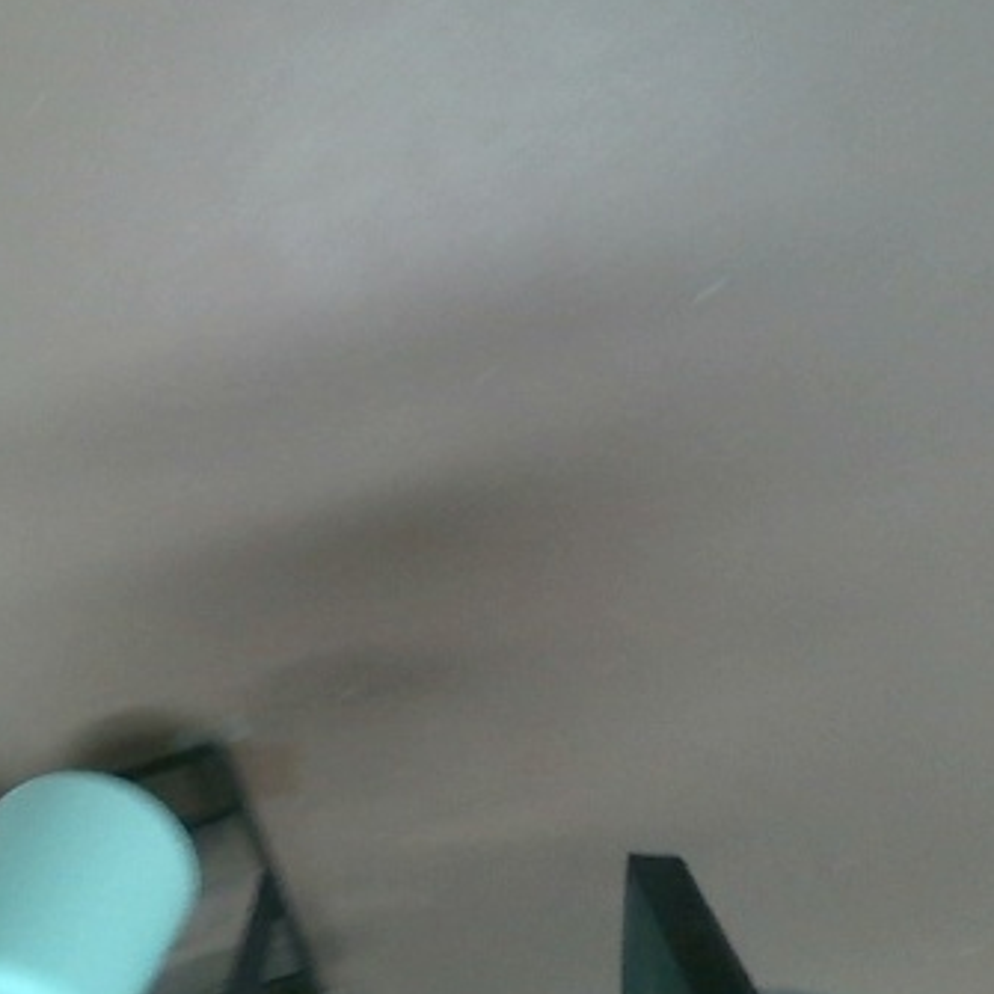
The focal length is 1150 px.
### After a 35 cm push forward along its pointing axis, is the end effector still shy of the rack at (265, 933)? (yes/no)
no

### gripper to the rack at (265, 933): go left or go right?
Left!

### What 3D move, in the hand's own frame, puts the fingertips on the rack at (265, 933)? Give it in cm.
Using the gripper's own axes, the move from the fingertips to the rack at (265, 933) is 2.7 cm left, 14.8 cm down and 25.2 cm forward.

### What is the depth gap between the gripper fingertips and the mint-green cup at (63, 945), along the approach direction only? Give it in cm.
Approximately 15.1 cm.

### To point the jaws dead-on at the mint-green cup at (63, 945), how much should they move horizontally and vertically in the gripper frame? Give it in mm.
The gripper should go 75 mm left and 95 mm down.

